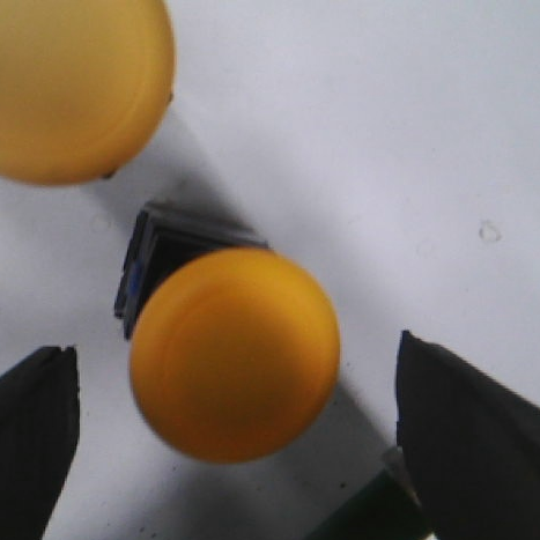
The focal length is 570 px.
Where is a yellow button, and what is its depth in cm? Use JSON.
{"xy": [235, 359], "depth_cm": 9.8}
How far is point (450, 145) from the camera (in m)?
0.184
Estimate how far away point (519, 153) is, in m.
0.190
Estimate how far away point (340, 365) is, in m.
0.190
